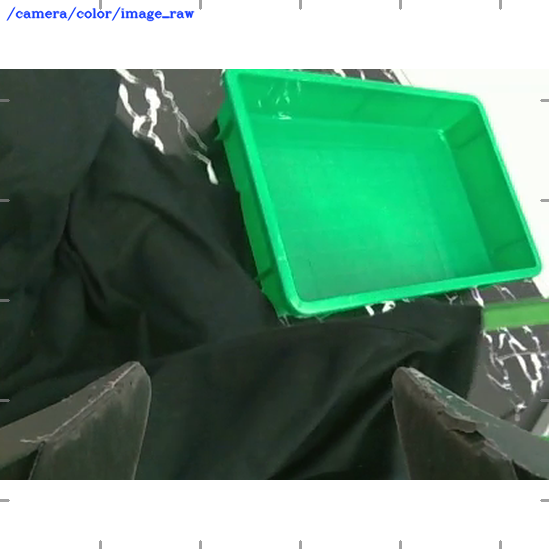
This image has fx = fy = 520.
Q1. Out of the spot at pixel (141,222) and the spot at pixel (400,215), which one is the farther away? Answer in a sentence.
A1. The spot at pixel (400,215) is more distant.

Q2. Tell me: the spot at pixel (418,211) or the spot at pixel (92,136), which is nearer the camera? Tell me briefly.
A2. the spot at pixel (92,136)

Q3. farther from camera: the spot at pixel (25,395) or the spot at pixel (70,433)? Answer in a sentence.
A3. I think the spot at pixel (25,395).

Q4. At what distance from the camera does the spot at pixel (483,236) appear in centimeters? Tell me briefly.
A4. 67.5 centimetres.

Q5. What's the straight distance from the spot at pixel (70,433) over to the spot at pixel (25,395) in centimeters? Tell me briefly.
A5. Roughly 27.9 centimetres.

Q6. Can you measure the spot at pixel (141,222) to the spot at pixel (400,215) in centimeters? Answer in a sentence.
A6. That's roughly 34.1 centimetres.

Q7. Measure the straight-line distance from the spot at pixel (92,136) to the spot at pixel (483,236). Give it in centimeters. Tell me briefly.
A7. Best guess: 50.6 centimetres.

